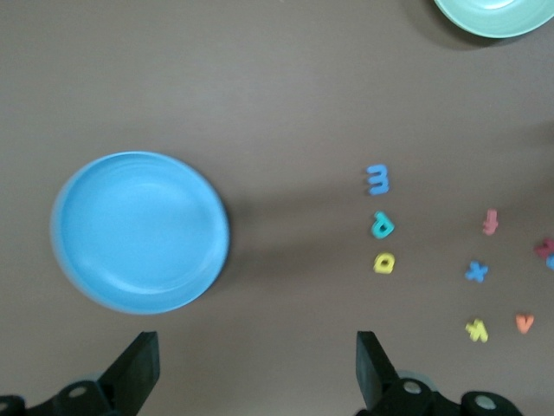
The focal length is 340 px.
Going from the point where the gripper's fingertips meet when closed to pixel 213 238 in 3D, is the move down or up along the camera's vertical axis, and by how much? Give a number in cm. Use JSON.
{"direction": "up", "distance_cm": 2.9}

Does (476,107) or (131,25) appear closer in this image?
(131,25)

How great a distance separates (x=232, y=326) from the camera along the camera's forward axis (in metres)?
0.45

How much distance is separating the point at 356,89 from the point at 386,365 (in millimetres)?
358

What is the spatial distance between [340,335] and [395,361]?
0.10m

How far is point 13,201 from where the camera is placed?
0.40 meters

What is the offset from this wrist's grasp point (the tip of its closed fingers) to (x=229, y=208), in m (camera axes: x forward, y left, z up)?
(0.257, 0.052, 0.067)

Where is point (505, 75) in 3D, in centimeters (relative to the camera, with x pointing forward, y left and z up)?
(42.0, -28.5, 17.2)

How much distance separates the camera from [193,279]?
16.52 inches

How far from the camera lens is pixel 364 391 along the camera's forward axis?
0.440ft

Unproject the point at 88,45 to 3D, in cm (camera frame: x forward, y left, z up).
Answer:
(37.2, 21.4, 18.6)

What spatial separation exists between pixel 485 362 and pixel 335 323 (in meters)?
0.24

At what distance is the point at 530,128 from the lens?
43.7 centimetres

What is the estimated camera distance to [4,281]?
41.3cm

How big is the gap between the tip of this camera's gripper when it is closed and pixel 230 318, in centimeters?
30.1

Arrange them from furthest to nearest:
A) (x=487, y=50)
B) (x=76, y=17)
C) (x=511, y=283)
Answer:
(x=511, y=283), (x=487, y=50), (x=76, y=17)

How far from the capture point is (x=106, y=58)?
37.6 centimetres

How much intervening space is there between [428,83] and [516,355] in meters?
0.42

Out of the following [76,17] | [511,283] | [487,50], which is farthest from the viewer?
[511,283]

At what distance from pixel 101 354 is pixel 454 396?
0.52 meters

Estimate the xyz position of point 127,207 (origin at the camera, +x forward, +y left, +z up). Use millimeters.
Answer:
(402, 183, 5)

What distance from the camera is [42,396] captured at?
44.5 centimetres

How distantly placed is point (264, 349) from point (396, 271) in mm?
210

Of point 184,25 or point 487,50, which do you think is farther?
point 487,50

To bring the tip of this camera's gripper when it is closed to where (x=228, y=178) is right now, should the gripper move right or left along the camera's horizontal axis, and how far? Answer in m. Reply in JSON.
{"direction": "left", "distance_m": 0.053}

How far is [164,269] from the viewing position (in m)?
0.42

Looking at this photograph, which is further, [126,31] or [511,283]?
[511,283]
